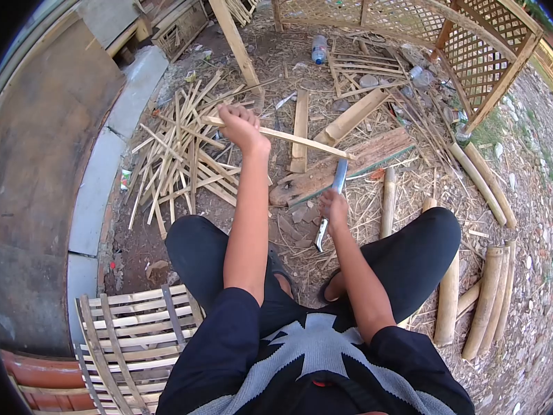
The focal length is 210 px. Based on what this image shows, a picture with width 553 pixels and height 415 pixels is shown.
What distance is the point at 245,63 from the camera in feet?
2.539

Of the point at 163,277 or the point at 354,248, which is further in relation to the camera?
the point at 163,277

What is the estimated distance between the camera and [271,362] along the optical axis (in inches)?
10.41

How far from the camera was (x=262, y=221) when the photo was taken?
0.379 metres

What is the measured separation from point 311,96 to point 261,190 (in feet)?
2.716

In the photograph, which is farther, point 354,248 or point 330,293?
point 330,293

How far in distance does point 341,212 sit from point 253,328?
0.367m

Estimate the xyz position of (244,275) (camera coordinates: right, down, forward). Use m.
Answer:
(-0.056, 0.116, 0.349)

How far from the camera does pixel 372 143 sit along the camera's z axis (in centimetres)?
82.4

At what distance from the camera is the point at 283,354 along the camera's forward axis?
0.283m

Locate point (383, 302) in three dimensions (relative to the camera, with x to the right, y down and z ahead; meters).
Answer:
(0.217, 0.193, 0.362)

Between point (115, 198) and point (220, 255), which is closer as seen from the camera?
point (220, 255)

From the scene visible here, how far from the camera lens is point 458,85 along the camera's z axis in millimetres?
735

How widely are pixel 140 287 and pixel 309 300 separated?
0.758m

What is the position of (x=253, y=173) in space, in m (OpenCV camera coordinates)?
(-0.039, -0.058, 0.362)

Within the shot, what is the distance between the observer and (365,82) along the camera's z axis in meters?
0.948

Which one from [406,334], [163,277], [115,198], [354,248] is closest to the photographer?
[406,334]

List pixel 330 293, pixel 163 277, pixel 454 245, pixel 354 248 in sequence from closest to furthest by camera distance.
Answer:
pixel 454 245
pixel 354 248
pixel 330 293
pixel 163 277

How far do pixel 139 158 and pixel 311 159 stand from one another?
2.876 feet

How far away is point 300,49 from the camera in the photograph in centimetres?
108.9

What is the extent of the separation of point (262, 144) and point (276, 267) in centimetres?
46.1

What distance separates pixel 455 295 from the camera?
21.34 inches

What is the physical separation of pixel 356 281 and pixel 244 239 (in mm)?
252
